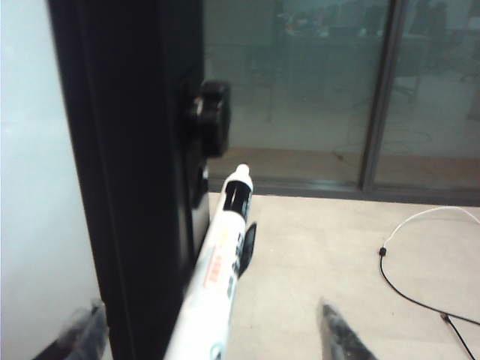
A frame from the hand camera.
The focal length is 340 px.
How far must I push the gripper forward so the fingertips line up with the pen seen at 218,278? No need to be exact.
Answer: 0.02 m
